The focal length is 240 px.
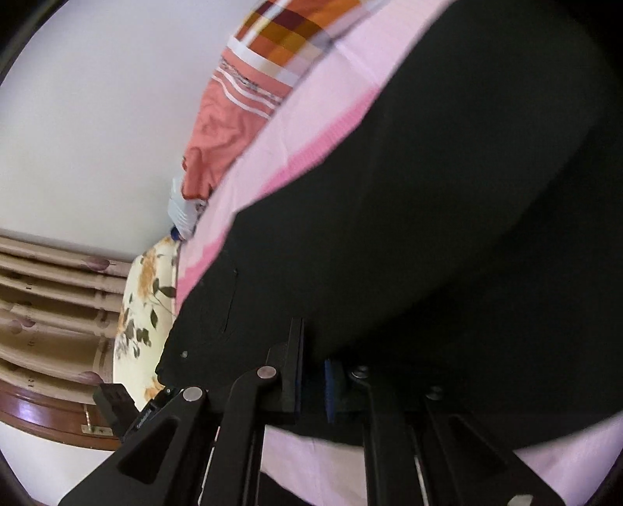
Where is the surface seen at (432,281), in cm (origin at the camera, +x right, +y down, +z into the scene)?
(5.1, 0.7, 9.0)

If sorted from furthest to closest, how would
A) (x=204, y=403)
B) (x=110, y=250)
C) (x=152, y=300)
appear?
1. (x=110, y=250)
2. (x=152, y=300)
3. (x=204, y=403)

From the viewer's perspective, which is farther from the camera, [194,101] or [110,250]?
[110,250]

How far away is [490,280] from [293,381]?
0.274 ft

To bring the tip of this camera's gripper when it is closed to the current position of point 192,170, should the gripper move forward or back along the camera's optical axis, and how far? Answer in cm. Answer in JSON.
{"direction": "forward", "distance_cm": 30.6}

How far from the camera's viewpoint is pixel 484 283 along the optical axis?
0.077 m

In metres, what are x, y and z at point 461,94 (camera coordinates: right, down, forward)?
(0.079, -0.088, 0.081)

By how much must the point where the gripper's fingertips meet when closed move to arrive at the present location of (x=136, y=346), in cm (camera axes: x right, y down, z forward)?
(-49.1, 19.4, 38.6)

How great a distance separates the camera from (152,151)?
1.635 ft

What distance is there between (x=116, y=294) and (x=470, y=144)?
48.30 inches

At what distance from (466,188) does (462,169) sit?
0.010 m

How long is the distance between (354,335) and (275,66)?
14.46 inches

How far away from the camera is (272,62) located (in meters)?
0.254

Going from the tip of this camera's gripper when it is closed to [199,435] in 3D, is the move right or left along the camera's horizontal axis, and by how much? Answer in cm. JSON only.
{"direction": "left", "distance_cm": 3.4}

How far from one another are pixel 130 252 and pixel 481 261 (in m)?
1.199

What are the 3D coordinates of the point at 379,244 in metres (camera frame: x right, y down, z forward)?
(0.034, -0.010, 0.111)

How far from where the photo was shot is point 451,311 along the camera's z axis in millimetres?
87

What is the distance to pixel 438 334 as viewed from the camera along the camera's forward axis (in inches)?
3.54

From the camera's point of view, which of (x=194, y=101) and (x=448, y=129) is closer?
(x=448, y=129)

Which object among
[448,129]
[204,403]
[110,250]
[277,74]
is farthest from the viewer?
[110,250]

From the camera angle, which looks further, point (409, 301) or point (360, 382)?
point (409, 301)

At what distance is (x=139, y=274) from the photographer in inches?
23.81

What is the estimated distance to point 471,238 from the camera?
7.9 cm

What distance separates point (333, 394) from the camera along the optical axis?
0.070m

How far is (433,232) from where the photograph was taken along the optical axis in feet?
0.300

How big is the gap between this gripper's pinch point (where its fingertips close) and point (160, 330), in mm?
581

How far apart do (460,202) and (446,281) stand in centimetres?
3.4
